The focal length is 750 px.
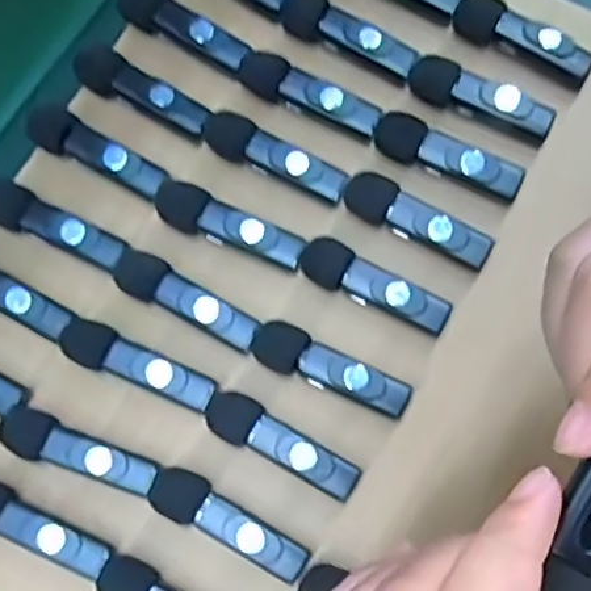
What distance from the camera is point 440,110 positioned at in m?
0.339

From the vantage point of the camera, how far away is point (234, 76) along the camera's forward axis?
34.8cm

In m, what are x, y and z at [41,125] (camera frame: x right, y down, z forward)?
(-0.109, -0.072, 0.339)

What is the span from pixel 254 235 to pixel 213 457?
9.2cm

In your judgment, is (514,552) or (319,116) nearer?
(514,552)

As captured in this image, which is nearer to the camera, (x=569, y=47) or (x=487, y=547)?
(x=487, y=547)

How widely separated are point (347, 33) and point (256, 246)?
0.104 metres

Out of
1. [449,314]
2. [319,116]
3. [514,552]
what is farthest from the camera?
[319,116]

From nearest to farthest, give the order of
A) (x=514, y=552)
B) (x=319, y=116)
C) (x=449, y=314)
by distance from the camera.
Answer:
(x=514, y=552) < (x=449, y=314) < (x=319, y=116)

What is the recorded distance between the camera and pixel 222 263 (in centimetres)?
32.5

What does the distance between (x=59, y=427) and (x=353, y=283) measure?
0.429 ft

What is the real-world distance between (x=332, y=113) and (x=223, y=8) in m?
0.083

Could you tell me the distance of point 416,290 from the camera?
300mm

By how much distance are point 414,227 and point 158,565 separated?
0.562ft

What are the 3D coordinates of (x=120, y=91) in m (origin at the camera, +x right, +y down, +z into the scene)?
(-0.075, -0.087, 0.340)

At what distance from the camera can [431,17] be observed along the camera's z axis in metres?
0.352

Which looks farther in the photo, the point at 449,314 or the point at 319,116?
the point at 319,116

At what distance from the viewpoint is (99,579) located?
0.275 m

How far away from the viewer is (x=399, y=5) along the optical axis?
14.04 inches

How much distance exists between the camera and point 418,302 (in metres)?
0.299

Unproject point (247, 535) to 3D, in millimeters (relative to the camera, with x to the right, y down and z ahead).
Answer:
(-18, 90, 273)

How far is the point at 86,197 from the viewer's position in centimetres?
34.3

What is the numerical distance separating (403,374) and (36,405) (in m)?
0.152
